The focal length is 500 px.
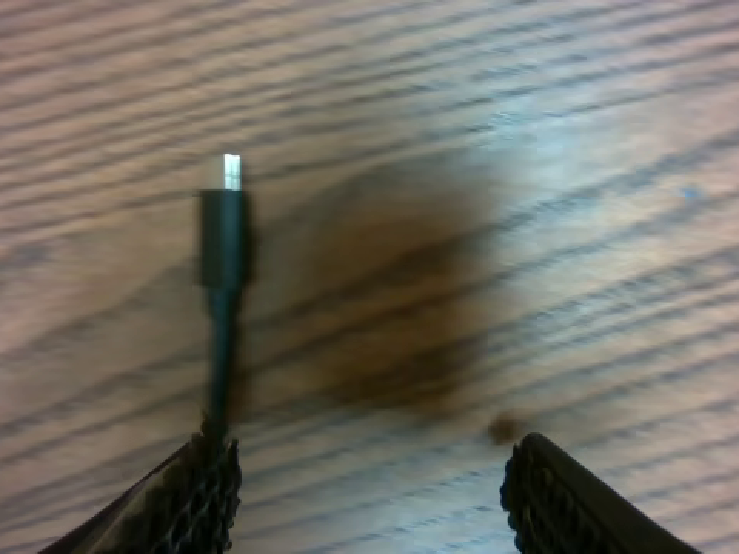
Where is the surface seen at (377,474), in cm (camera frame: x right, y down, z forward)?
(0.2, 4.4, 11.2)

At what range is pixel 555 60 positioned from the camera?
0.099m

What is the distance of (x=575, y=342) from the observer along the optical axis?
104 mm

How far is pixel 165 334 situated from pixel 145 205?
0.029 meters

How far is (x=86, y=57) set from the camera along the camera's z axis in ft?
0.358

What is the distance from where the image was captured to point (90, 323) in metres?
0.115

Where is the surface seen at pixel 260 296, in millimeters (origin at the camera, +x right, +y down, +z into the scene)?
(-24, 4, 110)

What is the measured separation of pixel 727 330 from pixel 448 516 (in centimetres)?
7.2

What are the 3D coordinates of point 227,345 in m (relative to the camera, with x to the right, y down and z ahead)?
(-0.031, 0.015, 0.111)

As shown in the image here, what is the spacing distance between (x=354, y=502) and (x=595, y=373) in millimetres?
60

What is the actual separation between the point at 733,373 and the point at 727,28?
70 mm

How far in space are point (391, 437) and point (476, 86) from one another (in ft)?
0.253

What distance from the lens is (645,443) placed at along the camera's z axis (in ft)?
0.344

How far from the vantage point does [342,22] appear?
10.3 centimetres

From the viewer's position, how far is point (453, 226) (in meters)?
0.105

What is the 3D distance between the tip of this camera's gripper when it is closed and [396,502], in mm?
24

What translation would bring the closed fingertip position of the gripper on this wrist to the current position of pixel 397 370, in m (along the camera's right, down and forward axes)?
(0.003, -0.014, 0.014)

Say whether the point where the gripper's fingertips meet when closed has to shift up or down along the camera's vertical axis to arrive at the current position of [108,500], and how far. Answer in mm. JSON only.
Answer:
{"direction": "down", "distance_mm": 18}

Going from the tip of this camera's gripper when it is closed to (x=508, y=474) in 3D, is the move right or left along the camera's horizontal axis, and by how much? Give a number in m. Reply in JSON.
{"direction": "right", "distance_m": 0.026}

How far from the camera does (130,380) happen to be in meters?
0.115

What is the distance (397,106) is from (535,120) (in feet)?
0.093

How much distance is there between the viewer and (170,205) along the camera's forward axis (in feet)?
0.362
